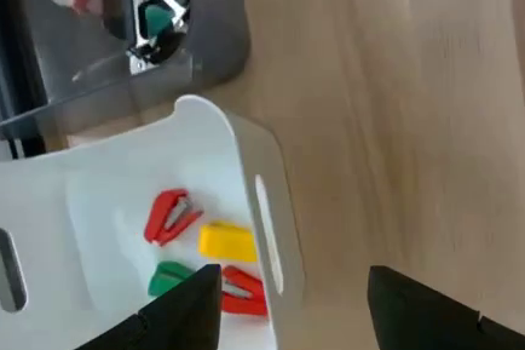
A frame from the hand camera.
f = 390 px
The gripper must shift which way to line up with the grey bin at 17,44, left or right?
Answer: Left
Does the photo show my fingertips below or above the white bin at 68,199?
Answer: Below
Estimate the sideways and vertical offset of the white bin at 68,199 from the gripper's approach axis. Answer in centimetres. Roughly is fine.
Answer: Left: 16 centimetres; down: 3 centimetres
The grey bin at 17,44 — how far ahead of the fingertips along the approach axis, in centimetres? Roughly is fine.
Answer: About 21 centimetres
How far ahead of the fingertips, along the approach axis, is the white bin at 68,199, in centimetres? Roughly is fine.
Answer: About 18 centimetres
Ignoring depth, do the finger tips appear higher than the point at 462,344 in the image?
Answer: Yes
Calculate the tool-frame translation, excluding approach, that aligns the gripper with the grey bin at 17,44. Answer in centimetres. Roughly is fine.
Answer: Left: 19 centimetres; up: 8 centimetres
